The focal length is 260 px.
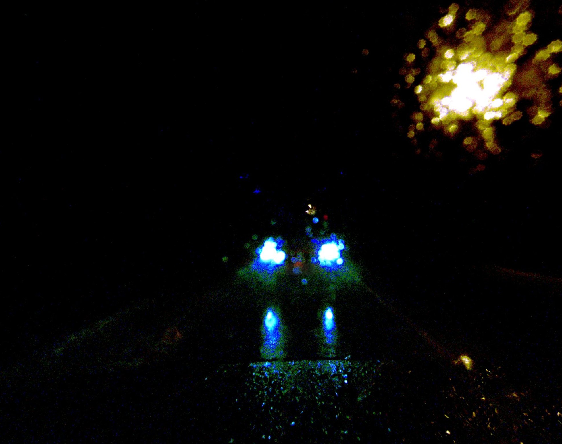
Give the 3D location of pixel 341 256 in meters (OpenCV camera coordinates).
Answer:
(3.01, 1.70, 12.77)

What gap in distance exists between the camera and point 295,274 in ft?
19.6

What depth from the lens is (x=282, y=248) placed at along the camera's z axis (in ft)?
22.1

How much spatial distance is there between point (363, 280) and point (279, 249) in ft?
8.92

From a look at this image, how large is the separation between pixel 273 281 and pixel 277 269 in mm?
376

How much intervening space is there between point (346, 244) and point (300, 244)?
14.0 m

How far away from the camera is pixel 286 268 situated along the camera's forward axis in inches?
240

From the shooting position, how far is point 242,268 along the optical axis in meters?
10.2

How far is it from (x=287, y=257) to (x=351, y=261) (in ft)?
18.8

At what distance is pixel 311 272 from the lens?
5971mm

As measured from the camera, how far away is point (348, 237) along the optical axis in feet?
89.2

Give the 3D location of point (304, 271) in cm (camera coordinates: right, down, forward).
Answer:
(55, 114, 598)

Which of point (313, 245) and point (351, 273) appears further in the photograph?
point (351, 273)

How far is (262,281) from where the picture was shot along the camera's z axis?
6562 mm

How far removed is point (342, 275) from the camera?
819 centimetres

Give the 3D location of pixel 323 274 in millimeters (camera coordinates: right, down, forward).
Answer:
(997, 1228, 6036)

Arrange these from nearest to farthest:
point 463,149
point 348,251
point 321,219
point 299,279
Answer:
point 299,279 < point 463,149 < point 348,251 < point 321,219

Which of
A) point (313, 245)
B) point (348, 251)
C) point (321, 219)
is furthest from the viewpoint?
point (321, 219)

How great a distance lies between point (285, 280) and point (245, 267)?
457cm

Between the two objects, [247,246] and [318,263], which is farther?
[247,246]

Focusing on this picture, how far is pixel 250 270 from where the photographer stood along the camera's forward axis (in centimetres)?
960

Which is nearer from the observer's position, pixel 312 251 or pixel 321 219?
pixel 312 251

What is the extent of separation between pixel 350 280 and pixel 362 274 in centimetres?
116
